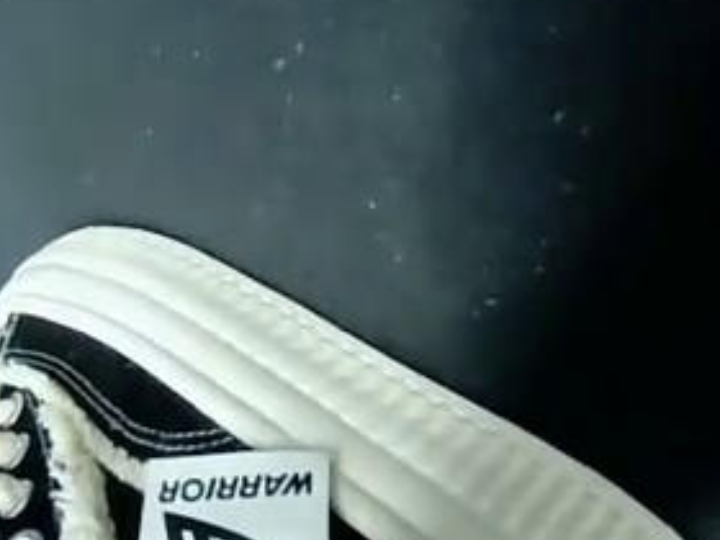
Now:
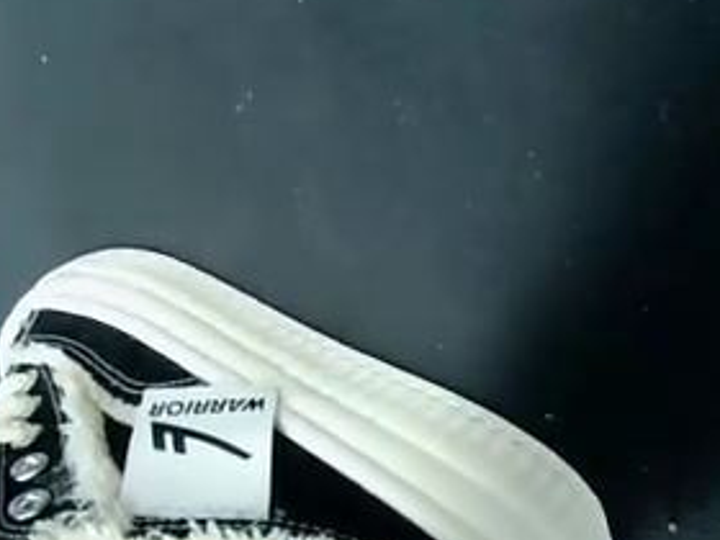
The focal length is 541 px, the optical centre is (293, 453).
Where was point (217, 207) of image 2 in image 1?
[234, 185]
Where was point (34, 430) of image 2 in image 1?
[23, 491]
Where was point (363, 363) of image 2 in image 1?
[440, 426]
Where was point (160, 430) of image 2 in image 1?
[176, 525]
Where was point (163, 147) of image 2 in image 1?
[154, 101]
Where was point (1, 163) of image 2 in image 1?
out of view
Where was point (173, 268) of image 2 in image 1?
[176, 255]
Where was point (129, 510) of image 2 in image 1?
out of view
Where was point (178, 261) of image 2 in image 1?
[182, 243]
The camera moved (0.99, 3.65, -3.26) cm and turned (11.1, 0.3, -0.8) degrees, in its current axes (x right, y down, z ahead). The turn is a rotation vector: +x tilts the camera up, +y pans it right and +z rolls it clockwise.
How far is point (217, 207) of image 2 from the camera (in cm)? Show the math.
Match in image 1: (234, 185)
Lens distortion: too large to triangulate
Estimated depth ≈ 14.6 cm
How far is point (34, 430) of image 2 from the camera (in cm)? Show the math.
Match in image 1: (23, 491)
Lens distortion: too large to triangulate
Estimated depth ≈ 14.6 cm
